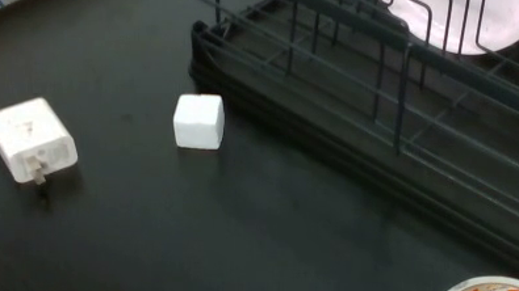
Prompt: The rack at (489,154) doesn't move. Which way, right or left, does the white cube at (200,117) need to travel in the image to reach it?
Response: right

Prompt: Is the white cube at (200,117) too wide to grasp if the fingers open to 5 centimeters?
Response: No

